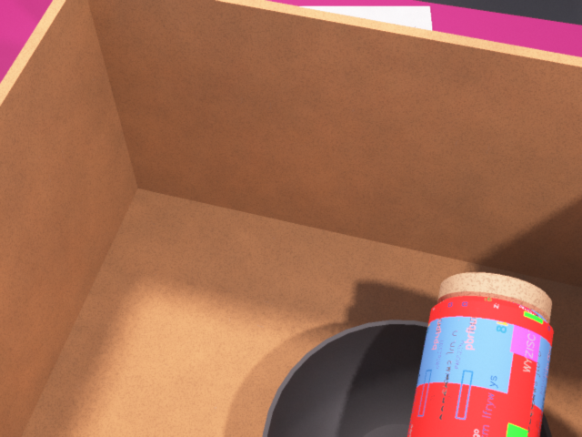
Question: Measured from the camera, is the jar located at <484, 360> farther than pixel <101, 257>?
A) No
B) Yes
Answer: A

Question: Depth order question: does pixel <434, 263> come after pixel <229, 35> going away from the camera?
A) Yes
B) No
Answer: A

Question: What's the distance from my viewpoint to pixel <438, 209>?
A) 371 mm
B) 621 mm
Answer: B

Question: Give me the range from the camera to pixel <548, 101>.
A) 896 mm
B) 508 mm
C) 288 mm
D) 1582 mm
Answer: B

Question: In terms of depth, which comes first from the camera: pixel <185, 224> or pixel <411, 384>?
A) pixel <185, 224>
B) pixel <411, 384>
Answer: B

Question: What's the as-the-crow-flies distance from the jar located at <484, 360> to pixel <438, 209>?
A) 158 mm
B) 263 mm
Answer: A

